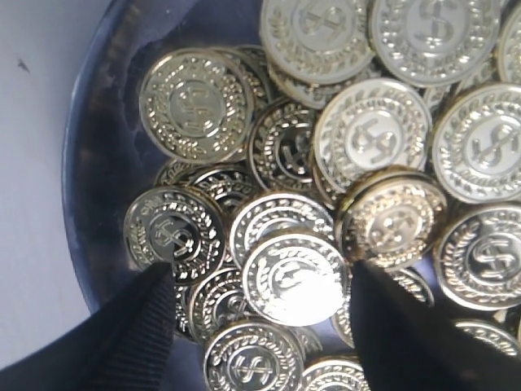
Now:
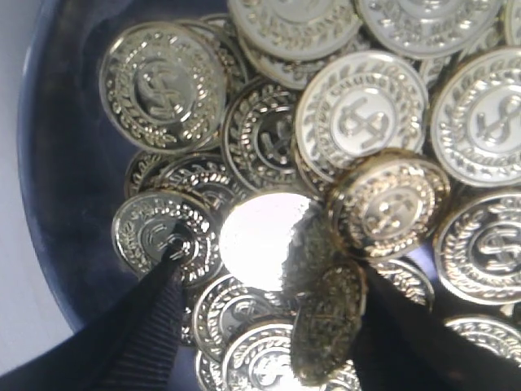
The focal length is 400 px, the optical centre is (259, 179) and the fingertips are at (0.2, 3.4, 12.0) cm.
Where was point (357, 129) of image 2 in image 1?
[368, 146]
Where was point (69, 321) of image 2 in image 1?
[89, 303]
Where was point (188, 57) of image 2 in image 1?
[220, 79]
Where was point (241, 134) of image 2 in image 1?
[264, 146]
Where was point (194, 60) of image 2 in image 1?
[225, 82]
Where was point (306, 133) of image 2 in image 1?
[323, 147]
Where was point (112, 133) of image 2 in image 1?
[148, 143]
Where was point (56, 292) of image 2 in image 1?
[83, 283]
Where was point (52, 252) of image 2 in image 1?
[84, 249]
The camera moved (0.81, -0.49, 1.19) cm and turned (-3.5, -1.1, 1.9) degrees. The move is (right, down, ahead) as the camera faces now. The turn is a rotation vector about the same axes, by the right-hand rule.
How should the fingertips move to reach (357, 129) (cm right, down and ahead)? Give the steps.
In image 1: (368, 146)
Lens distortion: small
Corrected for the turn = (368, 146) rotated by (3.5, 1.1, -1.9) degrees = (376, 117)
Parallax in x = 376 - 357 = 19 px
Pixels from centre = 376 - 259 = 117 px
Depth = (focal length * move right - pixels from centre * move ahead) / parallax = (400 * 0.81 - 117 * 1.19) / 19 = (324 - 139.23) / 19 = 184.77 / 19 = 9.7 cm
Right of the camera = (x - centre x) * depth / focal length = (357 - 259) * 9.7 / 400 = 2.4 cm
Down from the camera = (y - centre y) * depth / focal length = (129 - 179) * 9.7 / 400 = -1.2 cm
From the fingertips = (right, down, depth) - fingertips = (2.4, -1.2, 9.7) - (0.2, 3.4, 12.0) = (2.2, -4.6, -2.3) cm
Would the fingertips close on that exact spot? no
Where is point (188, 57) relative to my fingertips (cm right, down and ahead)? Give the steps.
In image 1: (220, 79)
Lens distortion: small
Corrected for the turn = (220, 79) rotated by (3.5, 1.1, -1.9) degrees = (223, 54)
Parallax in x = 223 - 188 = 35 px
Pixels from centre = 223 - 259 = -36 px
Depth = (focal length * move right - pixels from centre * move ahead) / parallax = (400 * 0.81 - (-36) * 1.19) / 35 = (324 - (-42.84)) / 35 = 366.84 / 35 = 10.5 cm
Right of the camera = (x - centre x) * depth / focal length = (188 - 259) * 10.5 / 400 = -1.9 cm
Down from the camera = (y - centre y) * depth / focal length = (57 - 179) * 10.5 / 400 = -3.2 cm
From the fingertips = (right, down, depth) - fingertips = (-1.9, -3.2, 10.5) - (0.2, 3.4, 12.0) = (-2.1, -6.6, -1.5) cm
Would the fingertips close on that exact spot? no
